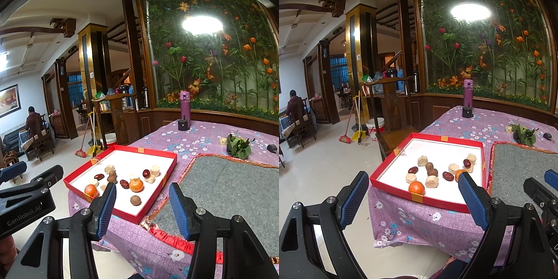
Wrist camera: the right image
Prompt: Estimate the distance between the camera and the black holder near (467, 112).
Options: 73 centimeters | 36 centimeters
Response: 73 centimeters

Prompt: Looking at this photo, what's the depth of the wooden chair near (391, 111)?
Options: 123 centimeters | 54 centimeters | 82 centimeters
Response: 123 centimeters

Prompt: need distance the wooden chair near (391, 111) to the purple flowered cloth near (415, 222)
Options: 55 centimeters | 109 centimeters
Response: 109 centimeters

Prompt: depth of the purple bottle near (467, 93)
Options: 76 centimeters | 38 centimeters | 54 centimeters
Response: 76 centimeters

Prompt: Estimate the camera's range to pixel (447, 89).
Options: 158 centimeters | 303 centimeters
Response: 158 centimeters

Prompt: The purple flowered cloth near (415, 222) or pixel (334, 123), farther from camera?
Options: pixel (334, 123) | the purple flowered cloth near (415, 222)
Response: pixel (334, 123)

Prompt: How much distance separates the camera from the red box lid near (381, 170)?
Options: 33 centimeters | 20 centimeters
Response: 33 centimeters

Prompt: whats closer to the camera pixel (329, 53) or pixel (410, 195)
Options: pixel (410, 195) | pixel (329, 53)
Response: pixel (410, 195)

